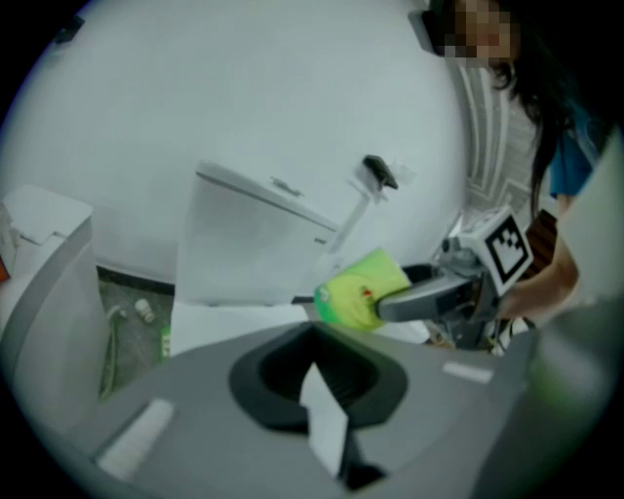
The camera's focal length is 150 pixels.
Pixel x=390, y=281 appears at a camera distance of 13.4 cm.
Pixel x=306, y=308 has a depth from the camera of 114.5 cm.
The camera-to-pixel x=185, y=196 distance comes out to 43.3 cm.
